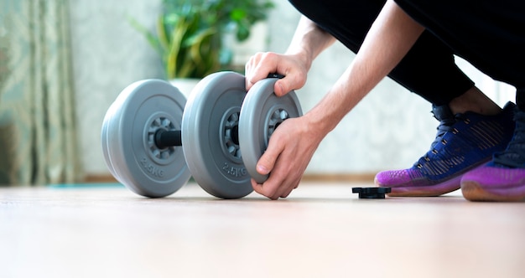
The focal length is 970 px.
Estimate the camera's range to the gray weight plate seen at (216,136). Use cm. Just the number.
153.9

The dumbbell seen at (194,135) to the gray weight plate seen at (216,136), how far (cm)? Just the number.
5.4

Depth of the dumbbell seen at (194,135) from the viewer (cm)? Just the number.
149.6

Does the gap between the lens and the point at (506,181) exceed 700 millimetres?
Yes

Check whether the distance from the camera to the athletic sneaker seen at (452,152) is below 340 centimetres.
Yes

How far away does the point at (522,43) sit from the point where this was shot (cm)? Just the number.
139.0

